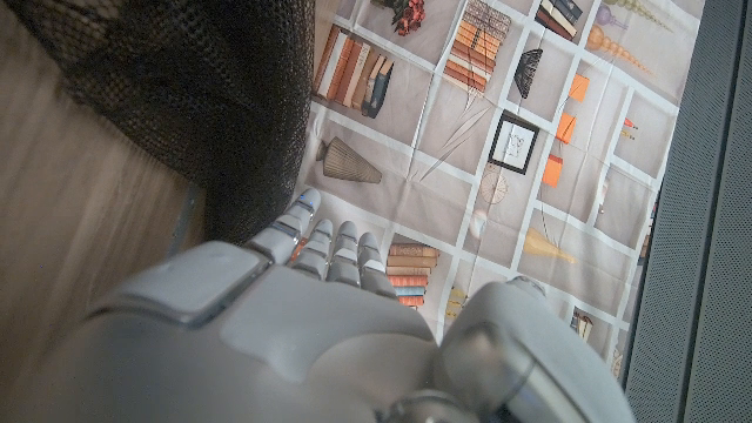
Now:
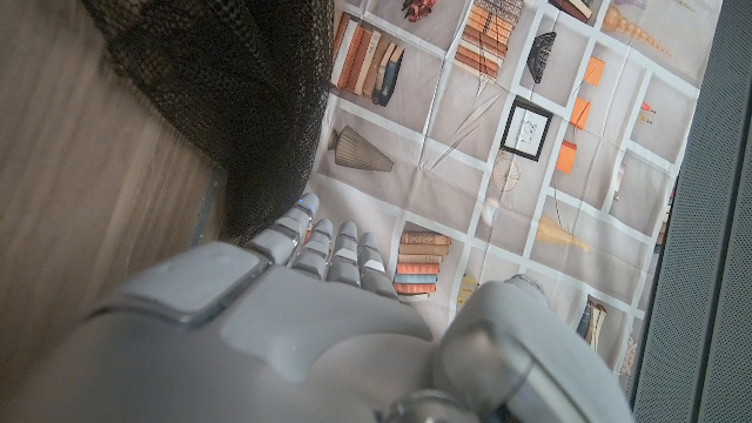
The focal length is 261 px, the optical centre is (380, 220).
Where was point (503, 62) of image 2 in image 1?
[491, 77]
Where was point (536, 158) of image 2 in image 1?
[523, 171]
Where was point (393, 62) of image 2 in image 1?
[382, 75]
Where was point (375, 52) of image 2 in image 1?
[364, 64]
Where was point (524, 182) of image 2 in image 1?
[512, 195]
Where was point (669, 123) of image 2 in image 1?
[650, 139]
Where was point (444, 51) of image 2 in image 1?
[433, 65]
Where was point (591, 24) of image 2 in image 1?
[576, 42]
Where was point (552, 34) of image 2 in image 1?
[539, 51]
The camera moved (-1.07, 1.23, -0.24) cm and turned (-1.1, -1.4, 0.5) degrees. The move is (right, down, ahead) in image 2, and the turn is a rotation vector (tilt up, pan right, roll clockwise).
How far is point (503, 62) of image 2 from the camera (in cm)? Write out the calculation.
In image 1: (491, 77)
Lens distortion: small, but non-square pixels can throw off triangulation
Estimated depth ≈ 56.6 cm
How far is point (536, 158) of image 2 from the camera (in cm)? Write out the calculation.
In image 1: (523, 171)
Lens distortion: small
Without the rotation = (523, 171) rotated by (1.1, 1.4, -0.5) degrees = (532, 164)
Disparity in y = 164 - 158 = 6 px, too small to triangulate
Estimated depth ≈ 58.1 cm
